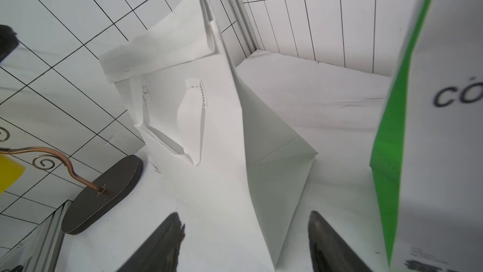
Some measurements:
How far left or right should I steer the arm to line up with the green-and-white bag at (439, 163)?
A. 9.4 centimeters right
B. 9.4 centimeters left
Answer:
A.
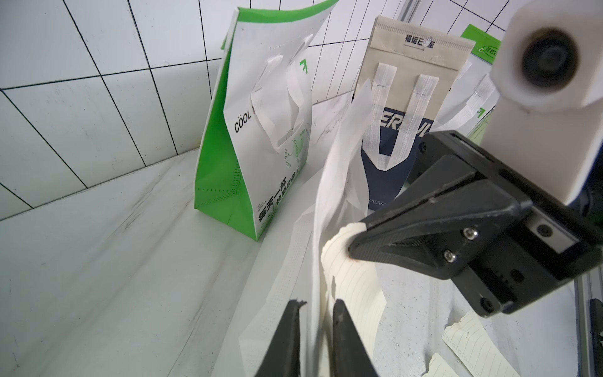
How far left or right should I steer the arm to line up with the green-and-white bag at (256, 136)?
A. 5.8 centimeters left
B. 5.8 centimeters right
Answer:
A.
